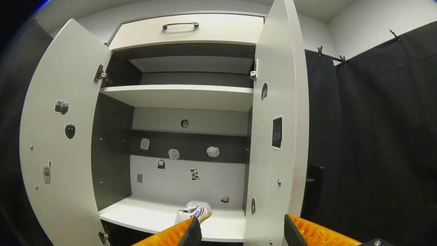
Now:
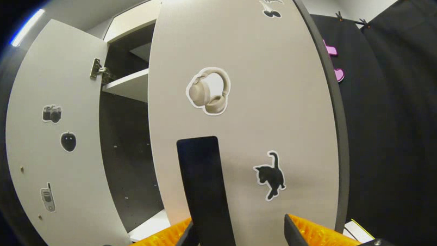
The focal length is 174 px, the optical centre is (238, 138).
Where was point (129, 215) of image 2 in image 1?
[101, 197]
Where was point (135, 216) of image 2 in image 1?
[105, 199]
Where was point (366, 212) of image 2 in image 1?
hidden
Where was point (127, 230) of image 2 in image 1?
[98, 209]
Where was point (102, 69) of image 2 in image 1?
[103, 74]
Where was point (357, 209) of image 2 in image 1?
hidden
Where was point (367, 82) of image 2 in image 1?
[324, 117]
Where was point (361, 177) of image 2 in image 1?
hidden
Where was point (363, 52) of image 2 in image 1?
[330, 89]
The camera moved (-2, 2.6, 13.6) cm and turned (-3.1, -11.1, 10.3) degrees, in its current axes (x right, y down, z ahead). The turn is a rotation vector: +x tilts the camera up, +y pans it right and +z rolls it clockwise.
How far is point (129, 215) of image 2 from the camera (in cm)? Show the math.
Same point in image 1: (101, 197)
Lens distortion: too large to triangulate
Depth by eye ≈ 37.7 cm
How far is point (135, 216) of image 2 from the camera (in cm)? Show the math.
Same point in image 1: (105, 199)
Lens distortion: too large to triangulate
Depth by eye ≈ 39.7 cm
